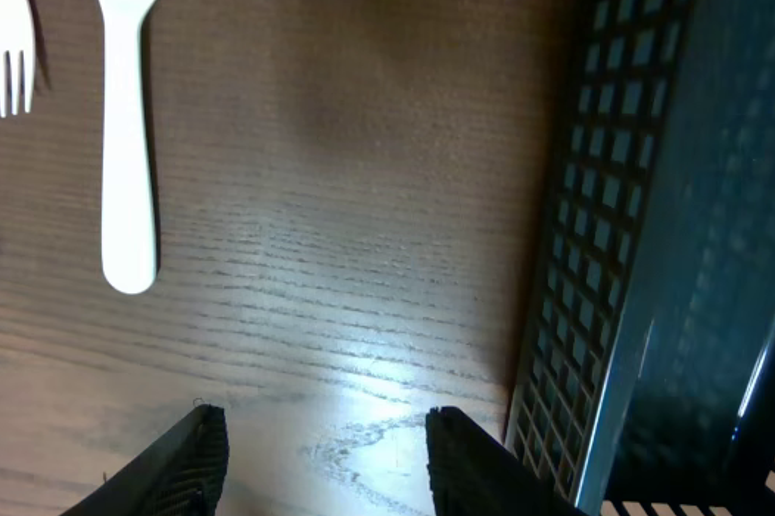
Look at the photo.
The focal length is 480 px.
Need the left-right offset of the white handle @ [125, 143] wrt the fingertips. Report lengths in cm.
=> left by 7.3
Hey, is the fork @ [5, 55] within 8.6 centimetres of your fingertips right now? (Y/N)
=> N
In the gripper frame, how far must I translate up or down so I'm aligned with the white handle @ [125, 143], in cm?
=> up by 3.3
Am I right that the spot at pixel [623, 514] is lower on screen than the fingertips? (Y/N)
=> Y
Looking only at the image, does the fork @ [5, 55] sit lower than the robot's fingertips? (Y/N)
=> N
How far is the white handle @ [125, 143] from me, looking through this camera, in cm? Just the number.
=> 18.1
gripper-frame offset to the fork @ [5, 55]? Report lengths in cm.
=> left by 11.6, up by 6.4, forward by 11.9
